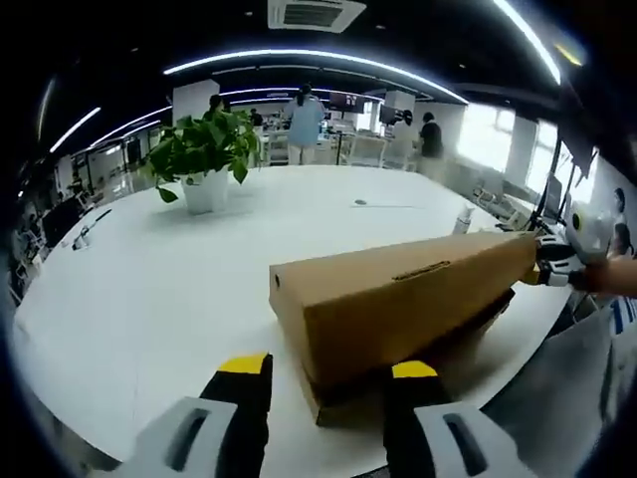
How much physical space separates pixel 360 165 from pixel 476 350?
268.3 cm

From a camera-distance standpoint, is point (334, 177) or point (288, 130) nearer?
point (334, 177)

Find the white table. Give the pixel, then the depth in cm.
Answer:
(149, 299), 26.2 cm

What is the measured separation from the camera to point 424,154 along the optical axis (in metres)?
2.94

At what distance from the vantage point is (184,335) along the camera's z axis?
0.746 ft

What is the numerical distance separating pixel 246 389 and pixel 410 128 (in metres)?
3.58

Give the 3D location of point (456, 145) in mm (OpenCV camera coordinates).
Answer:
(3227, -2877, 3998)

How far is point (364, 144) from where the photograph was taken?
2367mm

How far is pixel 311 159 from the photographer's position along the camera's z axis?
106.42 inches

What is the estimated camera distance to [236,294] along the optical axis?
301 millimetres

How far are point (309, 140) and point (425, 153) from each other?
6.422 feet

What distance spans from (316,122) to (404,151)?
57.89 inches

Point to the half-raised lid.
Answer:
[398,299]

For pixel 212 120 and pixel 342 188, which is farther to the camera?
pixel 342 188

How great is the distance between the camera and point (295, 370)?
0.21 metres

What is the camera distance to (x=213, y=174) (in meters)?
0.47

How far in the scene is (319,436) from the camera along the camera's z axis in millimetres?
153

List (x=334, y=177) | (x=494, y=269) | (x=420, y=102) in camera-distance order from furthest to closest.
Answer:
(x=420, y=102)
(x=334, y=177)
(x=494, y=269)

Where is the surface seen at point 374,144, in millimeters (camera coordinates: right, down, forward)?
(598, -1488, 2382)
